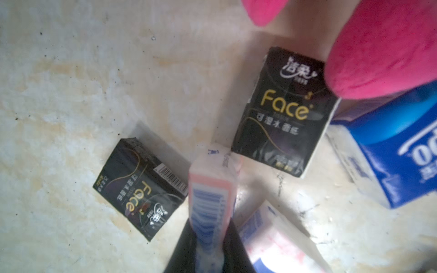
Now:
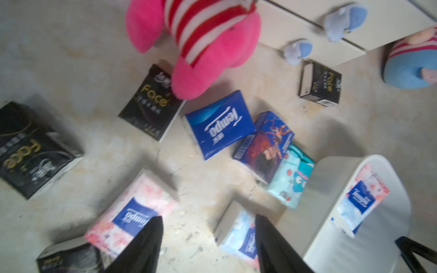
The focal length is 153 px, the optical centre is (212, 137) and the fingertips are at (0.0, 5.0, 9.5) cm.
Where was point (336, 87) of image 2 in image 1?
out of view
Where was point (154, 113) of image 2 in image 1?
[288, 135]
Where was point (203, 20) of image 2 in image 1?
out of view
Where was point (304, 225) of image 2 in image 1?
out of view
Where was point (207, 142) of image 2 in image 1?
[404, 177]
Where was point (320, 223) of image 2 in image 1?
out of view
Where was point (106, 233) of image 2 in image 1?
out of view
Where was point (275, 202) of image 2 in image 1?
out of view
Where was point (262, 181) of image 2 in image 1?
out of view
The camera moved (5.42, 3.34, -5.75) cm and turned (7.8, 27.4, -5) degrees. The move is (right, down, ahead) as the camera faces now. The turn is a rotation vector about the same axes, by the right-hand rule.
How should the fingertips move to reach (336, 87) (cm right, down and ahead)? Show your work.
In image 1: out of view, so can't triangulate
Estimated depth ≈ 23.5 cm
Right of the camera ≈ 19.2 cm
Down from the camera ≈ -7.2 cm
Offset = (right, down, depth) - fingertips = (19.2, -7.2, 23.5) - (0.0, 5.0, 9.5) = (19.2, -12.2, 14.0) cm
Between the fingers? no
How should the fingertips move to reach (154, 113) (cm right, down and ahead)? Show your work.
In image 1: (288, 135)
Lens distortion: small
Without the rotation = (288, 135) rotated by (-7.8, -27.4, 5) degrees = (209, 158)
Disparity in x = 209 - 154 = 55 px
Pixels from centre = 209 - 212 = -3 px
Depth = (focal length × move right - pixels from centre × move ahead) / disparity = (153 × 5.42 - (-3) × (-5.75)) / 55 = (829.26 - 17.25) / 55 = 812.01 / 55 = 14.8 cm
Right of the camera ≈ -5.5 cm
Down from the camera ≈ -2.2 cm
Offset = (right, down, depth) - fingertips = (-5.5, -2.2, 14.8) - (0.0, 5.0, 9.5) = (-5.5, -7.2, 5.3) cm
Between the fingers? no
